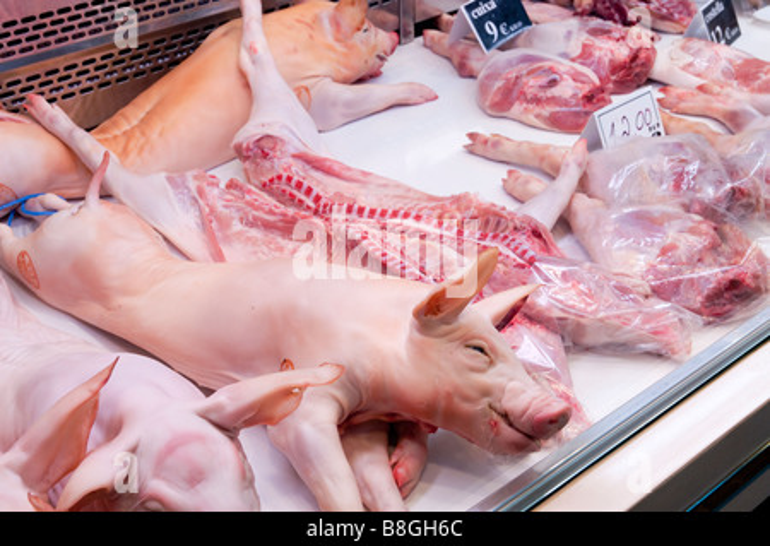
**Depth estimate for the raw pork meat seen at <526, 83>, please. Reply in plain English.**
Looks like 1.76 meters.

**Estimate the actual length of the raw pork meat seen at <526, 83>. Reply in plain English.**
My estimate is 0.26 meters.

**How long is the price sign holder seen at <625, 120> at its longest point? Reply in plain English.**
0.10 meters.

